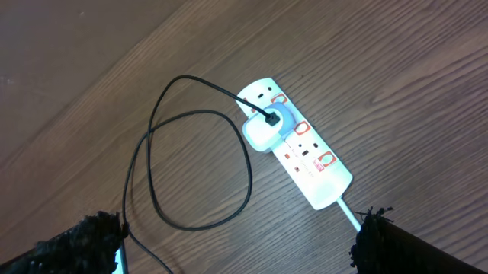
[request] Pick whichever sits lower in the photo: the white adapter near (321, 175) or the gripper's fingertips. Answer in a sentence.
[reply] In the photo, the gripper's fingertips appear lower than the white adapter near (321, 175).
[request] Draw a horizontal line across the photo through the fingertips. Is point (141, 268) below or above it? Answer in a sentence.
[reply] In the photo, point (141, 268) is below the fingertips.
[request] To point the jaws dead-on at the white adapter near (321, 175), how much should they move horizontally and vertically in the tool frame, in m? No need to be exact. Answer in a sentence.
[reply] The alignment correction needed for the white adapter near (321, 175) in the end effector's frame is 0.10 meters to the right and 0.11 meters down.
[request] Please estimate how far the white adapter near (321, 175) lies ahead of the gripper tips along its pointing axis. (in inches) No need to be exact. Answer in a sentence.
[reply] The gripper's remaining advance to be level with the white adapter near (321, 175) is 8 inches.
